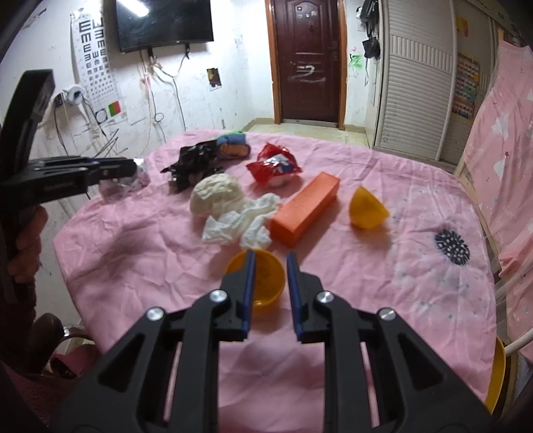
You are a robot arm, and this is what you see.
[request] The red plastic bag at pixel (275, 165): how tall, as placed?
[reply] 3 centimeters
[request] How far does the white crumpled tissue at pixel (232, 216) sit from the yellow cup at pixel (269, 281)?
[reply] 6 centimeters
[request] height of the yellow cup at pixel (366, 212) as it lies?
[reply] 3 centimeters
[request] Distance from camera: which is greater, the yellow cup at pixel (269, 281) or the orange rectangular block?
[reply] the orange rectangular block
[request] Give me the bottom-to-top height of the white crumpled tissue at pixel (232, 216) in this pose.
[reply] 4 centimeters
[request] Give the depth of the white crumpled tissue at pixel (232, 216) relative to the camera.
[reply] 17 centimeters
